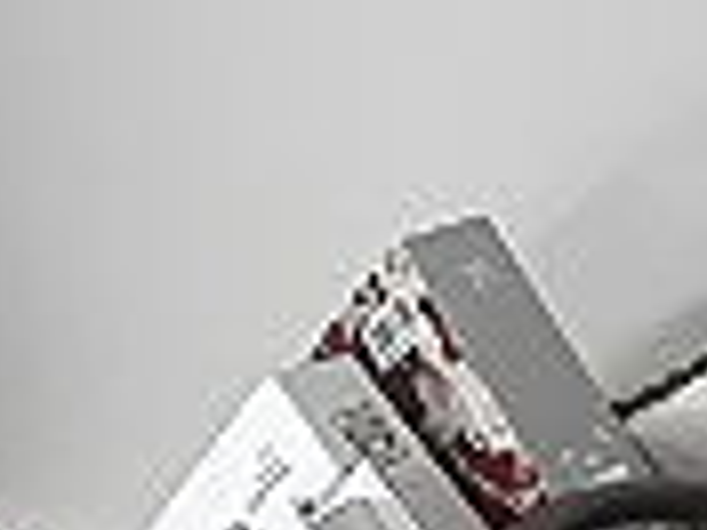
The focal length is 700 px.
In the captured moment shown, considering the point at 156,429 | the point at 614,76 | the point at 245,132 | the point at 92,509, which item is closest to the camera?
the point at 614,76

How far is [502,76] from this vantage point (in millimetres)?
396

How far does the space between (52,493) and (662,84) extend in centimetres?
108.0

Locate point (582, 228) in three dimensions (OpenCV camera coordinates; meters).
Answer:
(0.137, -0.021, 0.424)

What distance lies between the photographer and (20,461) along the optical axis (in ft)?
3.557

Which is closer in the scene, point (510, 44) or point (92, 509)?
point (510, 44)

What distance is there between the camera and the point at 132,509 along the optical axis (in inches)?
39.10

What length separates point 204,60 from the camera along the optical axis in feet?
1.603

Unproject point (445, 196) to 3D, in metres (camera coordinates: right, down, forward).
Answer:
(0.059, -0.043, 0.455)

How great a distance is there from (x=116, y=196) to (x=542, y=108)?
15.05 inches

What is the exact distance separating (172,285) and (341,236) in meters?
0.211

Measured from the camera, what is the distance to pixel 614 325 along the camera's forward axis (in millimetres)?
450

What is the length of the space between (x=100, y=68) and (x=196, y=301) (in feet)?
0.711

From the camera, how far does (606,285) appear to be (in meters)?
0.437

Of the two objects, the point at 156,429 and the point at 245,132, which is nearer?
the point at 245,132

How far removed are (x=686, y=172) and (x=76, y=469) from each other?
3.010 ft

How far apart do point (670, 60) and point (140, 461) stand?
30.76 inches

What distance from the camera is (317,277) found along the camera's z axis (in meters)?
0.555

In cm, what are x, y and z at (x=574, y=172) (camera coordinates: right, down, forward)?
(12.6, -5.2, 40.8)

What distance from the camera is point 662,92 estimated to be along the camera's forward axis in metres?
0.362

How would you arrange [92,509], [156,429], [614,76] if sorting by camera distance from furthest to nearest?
1. [92,509]
2. [156,429]
3. [614,76]

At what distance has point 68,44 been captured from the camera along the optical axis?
54.4cm
